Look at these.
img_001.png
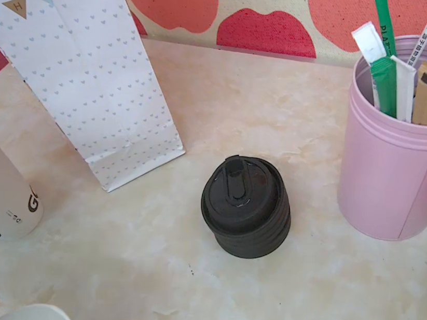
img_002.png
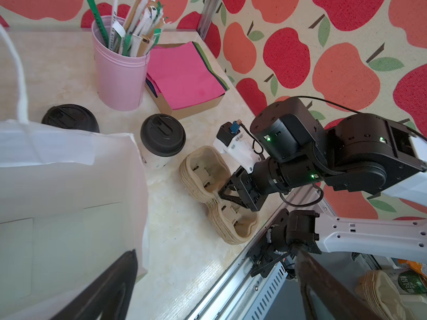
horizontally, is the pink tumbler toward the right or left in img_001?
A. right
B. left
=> A
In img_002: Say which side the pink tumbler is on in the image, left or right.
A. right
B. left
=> B
